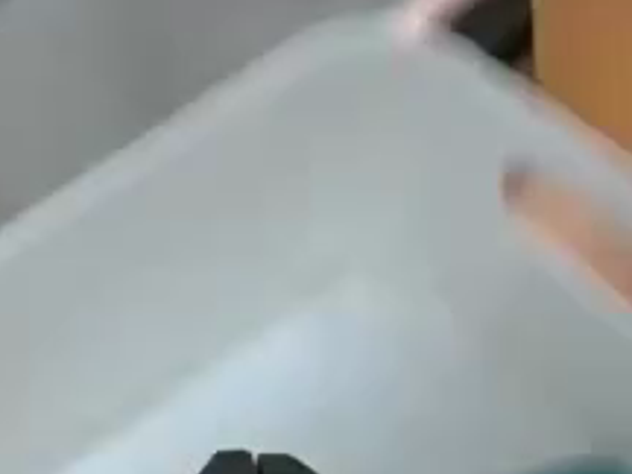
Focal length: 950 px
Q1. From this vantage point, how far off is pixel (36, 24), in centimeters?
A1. About 166.7 cm.

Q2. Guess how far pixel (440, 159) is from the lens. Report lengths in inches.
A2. About 8.4 in.

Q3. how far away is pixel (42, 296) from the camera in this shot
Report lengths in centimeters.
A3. About 18.7 cm.

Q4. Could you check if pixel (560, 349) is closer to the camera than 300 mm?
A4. Yes.

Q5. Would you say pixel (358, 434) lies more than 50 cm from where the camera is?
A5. No.

